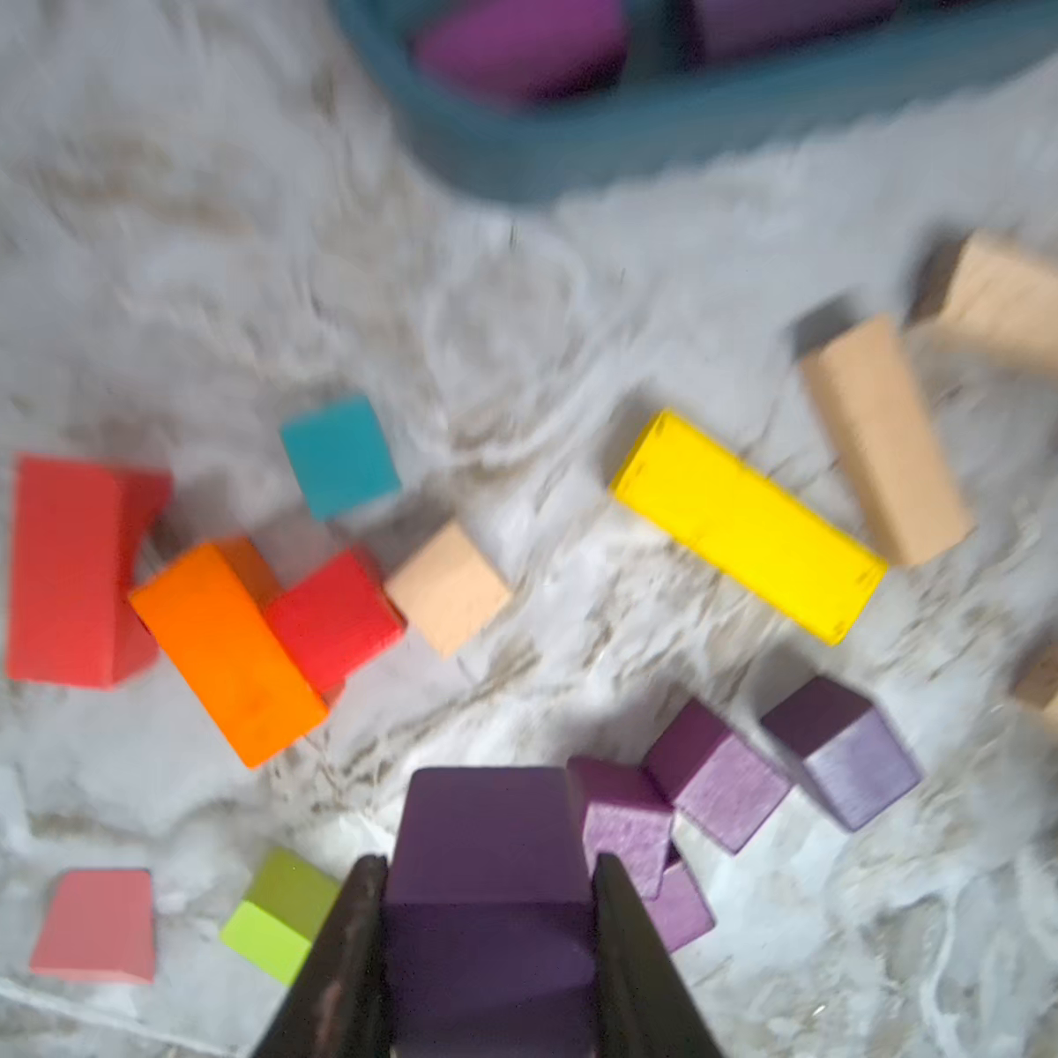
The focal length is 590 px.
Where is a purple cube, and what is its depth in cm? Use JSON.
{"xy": [716, 780], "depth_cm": 17.6}
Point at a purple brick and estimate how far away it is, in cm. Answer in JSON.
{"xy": [622, 809], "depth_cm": 17.8}
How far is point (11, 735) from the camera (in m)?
0.189
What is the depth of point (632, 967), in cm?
7.1
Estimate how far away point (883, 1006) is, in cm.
22.3
